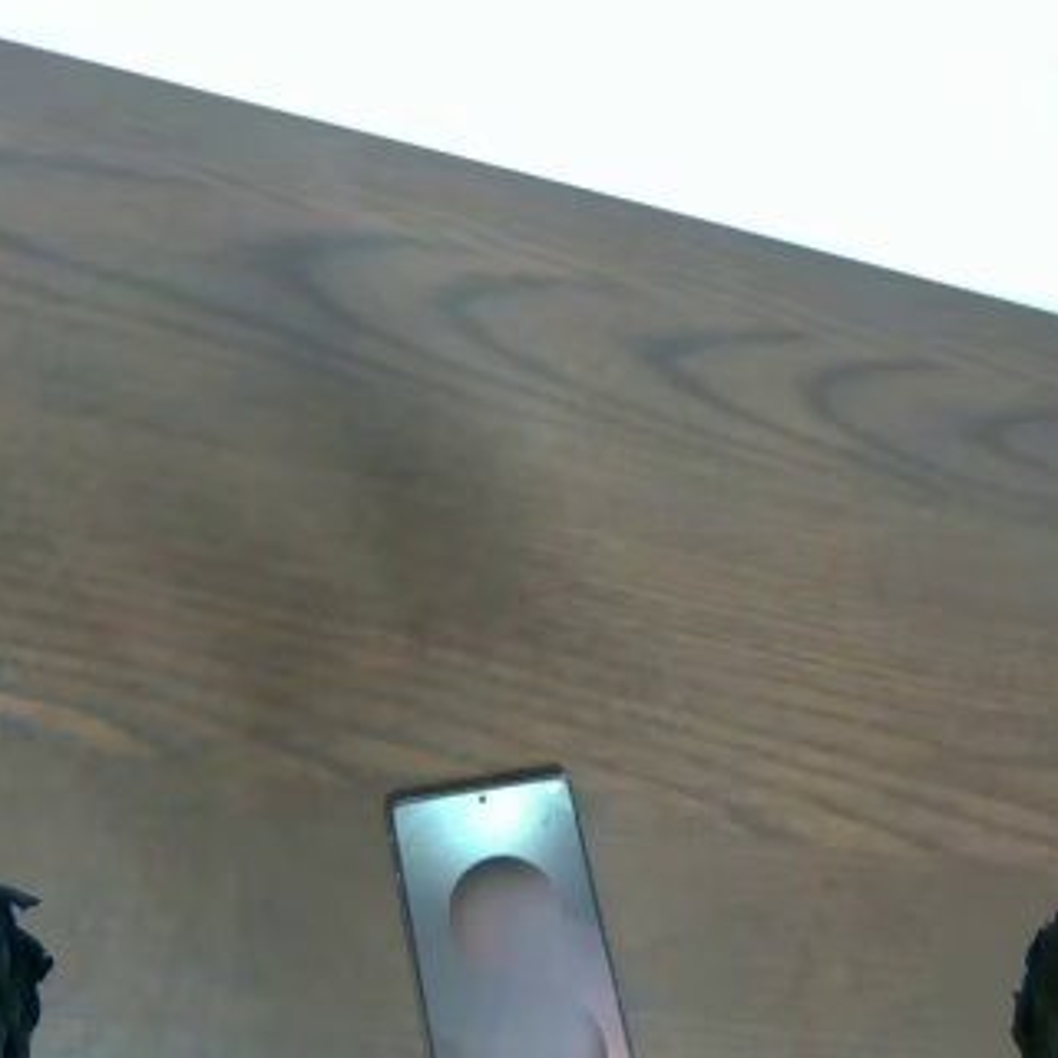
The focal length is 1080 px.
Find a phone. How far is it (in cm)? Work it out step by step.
Location: (500, 907)
Opposite edges: (424, 1009), (609, 975)
Size in pixels = sqrt((609 - 424)^2 + (1009 - 975)^2) = 188 px
Physical size ≈ 7.5 cm
Distance = focal length * physical size / size in pixels = 1080 * 7.5 / 188 = 43.1 cm
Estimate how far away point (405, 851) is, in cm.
42.3
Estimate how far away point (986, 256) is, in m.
0.63
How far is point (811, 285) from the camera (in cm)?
61.6
